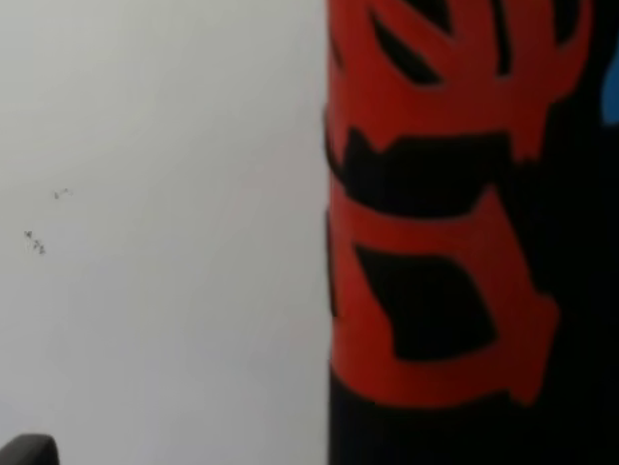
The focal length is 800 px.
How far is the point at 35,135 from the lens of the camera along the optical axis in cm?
14.8

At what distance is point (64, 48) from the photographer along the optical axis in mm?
147

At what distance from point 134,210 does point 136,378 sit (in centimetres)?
3.2

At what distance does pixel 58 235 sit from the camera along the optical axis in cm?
14.9

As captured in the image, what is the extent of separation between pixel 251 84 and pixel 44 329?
0.197 ft

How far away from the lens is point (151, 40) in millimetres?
146

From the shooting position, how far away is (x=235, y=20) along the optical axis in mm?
146

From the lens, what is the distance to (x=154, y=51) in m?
0.146

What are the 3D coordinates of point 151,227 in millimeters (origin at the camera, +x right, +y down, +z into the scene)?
(-29, -1, 148)

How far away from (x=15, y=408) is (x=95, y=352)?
0.019 metres

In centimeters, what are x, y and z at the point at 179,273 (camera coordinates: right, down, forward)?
(-2.4, 0.8, 14.9)

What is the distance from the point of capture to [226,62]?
0.479ft

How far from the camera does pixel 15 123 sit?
5.81 inches

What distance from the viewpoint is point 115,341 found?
5.92 inches

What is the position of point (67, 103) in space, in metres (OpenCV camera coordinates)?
(-0.044, -0.023, 0.147)

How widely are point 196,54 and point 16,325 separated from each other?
0.061 m

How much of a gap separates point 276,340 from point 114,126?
0.050m
